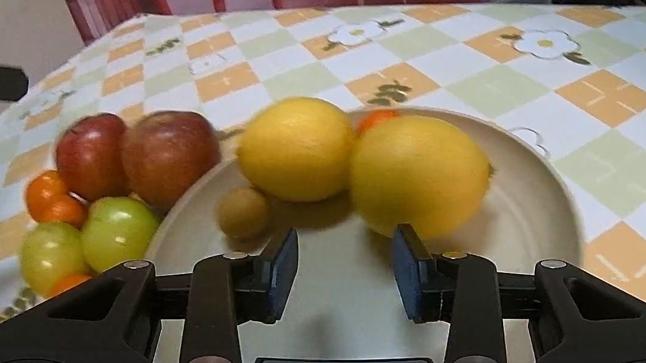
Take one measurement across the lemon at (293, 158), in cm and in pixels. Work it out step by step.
Actual size ≈ 5.3 cm
Endpoints: (287, 200), (303, 97)
Size in the image = √((303 - 287)² + (200 - 97)²) = 104 px
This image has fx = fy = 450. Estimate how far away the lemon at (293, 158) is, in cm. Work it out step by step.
Distance = focal length · actual size / size in the image = 450 · 5.3 / 104 = 22.9 cm
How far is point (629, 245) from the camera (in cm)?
17.8
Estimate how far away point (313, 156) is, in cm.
21.5
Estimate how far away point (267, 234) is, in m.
0.229
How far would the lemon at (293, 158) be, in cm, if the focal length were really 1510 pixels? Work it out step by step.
Distance = focal length · actual size / size in the image = 1510 · 5.3 / 104 = 77.0 cm
